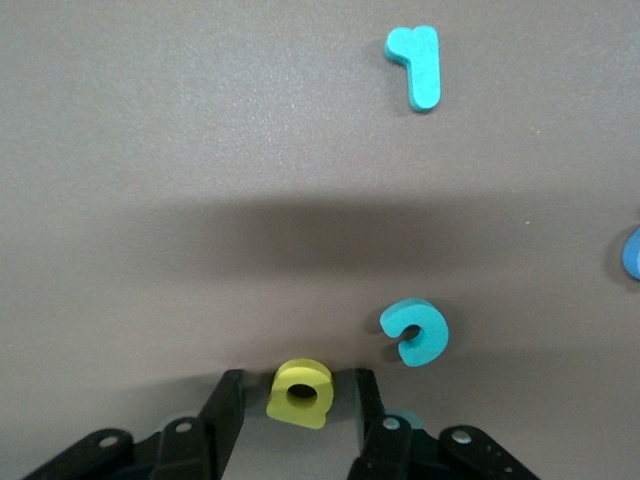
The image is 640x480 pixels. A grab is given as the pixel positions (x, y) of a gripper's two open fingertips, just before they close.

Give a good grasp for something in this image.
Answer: [[353, 76], [464, 70]]

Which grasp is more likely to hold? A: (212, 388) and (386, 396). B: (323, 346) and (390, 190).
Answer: A

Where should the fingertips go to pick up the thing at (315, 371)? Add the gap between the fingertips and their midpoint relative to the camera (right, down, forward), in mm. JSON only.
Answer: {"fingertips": [[245, 375], [358, 404]], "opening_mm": 47, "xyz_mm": [-8, 58, 154]}

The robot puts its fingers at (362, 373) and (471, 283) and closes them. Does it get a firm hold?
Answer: Yes

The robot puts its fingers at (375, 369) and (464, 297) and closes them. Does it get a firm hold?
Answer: Yes

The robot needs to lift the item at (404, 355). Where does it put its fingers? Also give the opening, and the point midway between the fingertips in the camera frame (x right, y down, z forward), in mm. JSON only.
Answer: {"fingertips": [[368, 357], [465, 298]], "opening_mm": 44, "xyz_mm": [36, 33, 150]}

